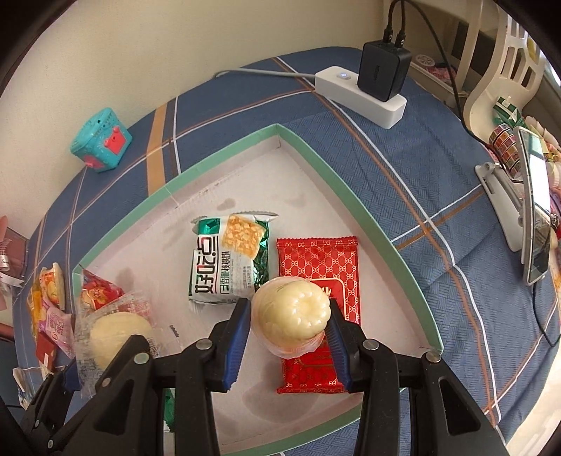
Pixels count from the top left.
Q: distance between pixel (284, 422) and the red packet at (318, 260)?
It's about 0.130 m.
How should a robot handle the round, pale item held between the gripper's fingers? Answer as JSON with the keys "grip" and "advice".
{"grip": "gentle", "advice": "Hold it lightly from both sides so it is not crushed, and lower it slowly before letting go."}
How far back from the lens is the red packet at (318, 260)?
It's 0.154 m away.
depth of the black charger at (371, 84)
Looks like 0.171 m.
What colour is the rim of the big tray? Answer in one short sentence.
The rim of the tray is green.
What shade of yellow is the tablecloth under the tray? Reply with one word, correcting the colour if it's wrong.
Blue
